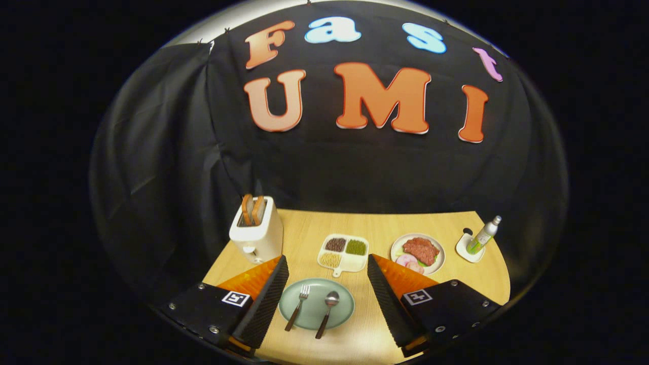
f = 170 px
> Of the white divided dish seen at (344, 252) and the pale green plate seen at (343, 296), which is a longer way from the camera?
The white divided dish is more distant.
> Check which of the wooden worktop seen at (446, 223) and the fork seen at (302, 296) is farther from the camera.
The wooden worktop.
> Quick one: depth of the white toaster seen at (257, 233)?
I'd estimate 410 mm.
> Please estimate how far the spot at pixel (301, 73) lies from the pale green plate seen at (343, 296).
approx 865 mm
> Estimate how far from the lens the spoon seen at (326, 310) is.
I'd estimate 327 mm.
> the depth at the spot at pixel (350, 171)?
Close to 723 mm.
